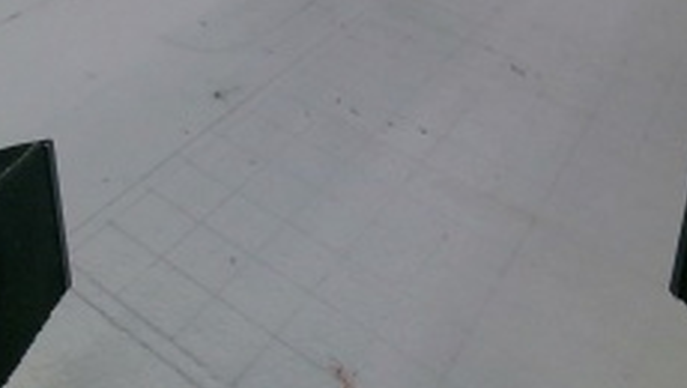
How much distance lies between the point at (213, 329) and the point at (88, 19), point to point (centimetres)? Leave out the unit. 19.0
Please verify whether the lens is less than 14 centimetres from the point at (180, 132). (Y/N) N
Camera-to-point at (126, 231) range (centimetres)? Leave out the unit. 22.2
